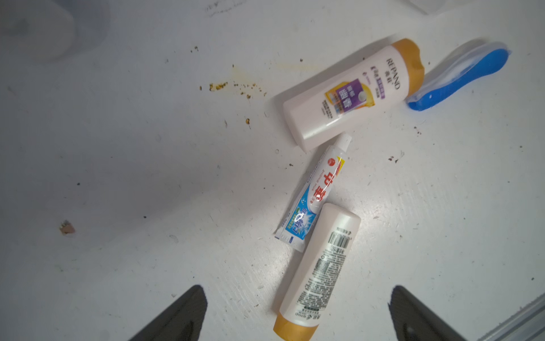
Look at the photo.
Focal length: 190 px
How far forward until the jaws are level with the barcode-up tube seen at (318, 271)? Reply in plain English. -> The barcode-up tube seen at (318, 271): 52 mm.
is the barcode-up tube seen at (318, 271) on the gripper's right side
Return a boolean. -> True
